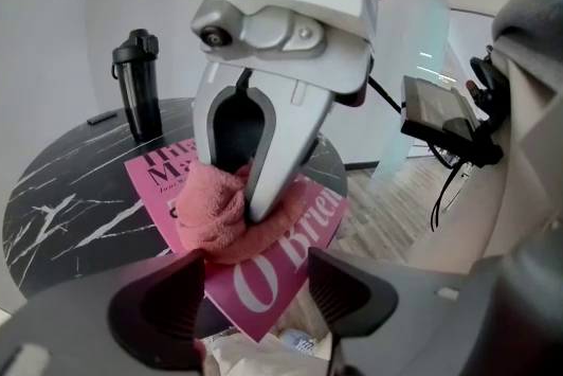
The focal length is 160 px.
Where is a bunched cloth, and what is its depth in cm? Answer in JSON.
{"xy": [215, 214], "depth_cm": 10.9}
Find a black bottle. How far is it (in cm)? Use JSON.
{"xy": [137, 87], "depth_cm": 24.0}
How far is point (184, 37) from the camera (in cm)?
64.1
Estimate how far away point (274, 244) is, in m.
0.12
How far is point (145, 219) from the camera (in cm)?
15.3
